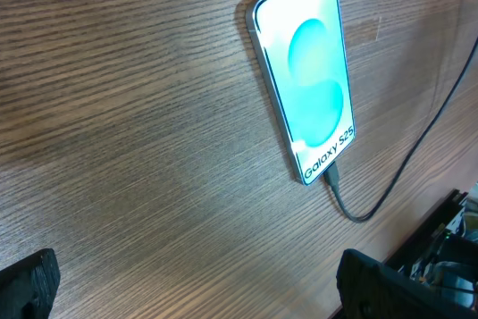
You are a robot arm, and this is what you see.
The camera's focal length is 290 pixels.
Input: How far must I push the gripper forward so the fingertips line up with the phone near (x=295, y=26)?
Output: 11.6 centimetres
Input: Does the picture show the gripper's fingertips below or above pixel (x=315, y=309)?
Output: above
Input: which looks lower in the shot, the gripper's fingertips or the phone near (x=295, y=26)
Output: the gripper's fingertips
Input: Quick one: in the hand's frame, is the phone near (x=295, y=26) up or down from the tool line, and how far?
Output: up 6.9 centimetres
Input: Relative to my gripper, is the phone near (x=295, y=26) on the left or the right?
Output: right
